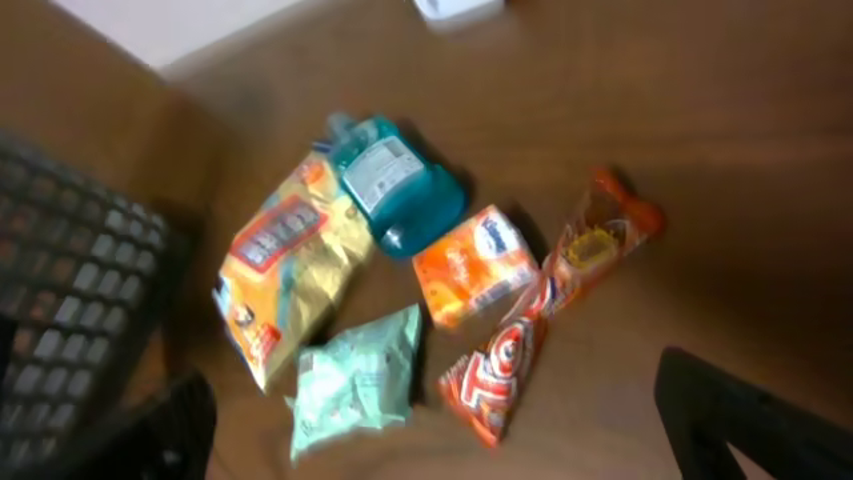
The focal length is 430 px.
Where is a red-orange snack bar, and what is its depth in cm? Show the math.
Position in the image: (617, 220)
Edges: (462, 417), (631, 195)
Size in pixels = sqrt((631 - 462)^2 + (417 - 195)^2) = 279 px
True size ≈ 16.4 cm
Distance = focal length * true size / size in pixels = 430 * 16.4 / 279 = 25.3 cm
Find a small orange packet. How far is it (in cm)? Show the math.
Position in the image: (475, 266)
Edges: (424, 295), (520, 237)
Size in pixels = sqrt((520 - 424)^2 + (295 - 237)^2) = 112 px
True size ≈ 7.3 cm
Distance = focal length * true size / size in pixels = 430 * 7.3 / 112 = 28.0 cm
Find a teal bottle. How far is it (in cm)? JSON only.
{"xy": [407, 194], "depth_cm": 32.3}
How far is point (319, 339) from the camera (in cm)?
36.2
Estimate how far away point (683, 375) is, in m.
0.087
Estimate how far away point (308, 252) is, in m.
0.348
